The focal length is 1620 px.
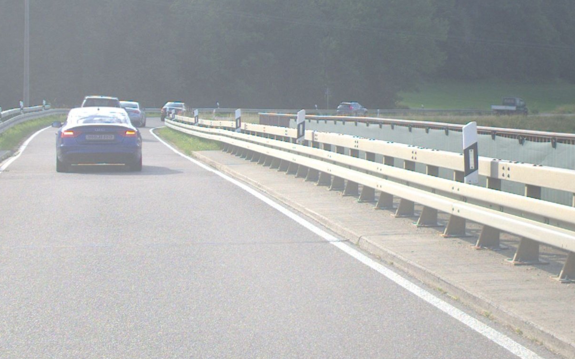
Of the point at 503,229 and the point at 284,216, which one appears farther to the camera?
the point at 284,216

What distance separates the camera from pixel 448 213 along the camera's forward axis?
17.4 m

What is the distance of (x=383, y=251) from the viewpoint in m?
15.0

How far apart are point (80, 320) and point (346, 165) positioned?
12446 millimetres

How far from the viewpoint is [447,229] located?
16.0 meters

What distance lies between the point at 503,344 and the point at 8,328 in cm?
307

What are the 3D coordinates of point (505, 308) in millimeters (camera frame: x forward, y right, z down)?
(10923, 1459, 858)

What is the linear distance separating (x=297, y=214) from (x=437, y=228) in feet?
11.7

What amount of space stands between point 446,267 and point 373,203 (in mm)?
6551

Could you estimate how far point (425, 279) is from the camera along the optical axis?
42.1 ft

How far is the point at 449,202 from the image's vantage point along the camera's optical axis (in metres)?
17.4

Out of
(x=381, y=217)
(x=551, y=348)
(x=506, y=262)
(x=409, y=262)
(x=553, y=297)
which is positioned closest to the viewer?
(x=551, y=348)

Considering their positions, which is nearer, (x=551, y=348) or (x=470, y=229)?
(x=551, y=348)

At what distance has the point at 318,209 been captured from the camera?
19870mm

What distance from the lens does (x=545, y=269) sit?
40.8ft

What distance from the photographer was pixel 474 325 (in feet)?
33.4

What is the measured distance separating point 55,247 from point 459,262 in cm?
436

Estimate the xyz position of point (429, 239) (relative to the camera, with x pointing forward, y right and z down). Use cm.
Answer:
(1489, 130, 55)

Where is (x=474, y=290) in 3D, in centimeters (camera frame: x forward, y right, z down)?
(1198, 138, 81)

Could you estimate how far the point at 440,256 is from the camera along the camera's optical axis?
1358cm

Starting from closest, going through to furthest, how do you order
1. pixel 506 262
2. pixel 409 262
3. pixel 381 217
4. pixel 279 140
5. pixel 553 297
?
pixel 553 297, pixel 506 262, pixel 409 262, pixel 381 217, pixel 279 140

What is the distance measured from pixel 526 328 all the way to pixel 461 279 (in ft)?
7.67

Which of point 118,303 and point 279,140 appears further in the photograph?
point 279,140
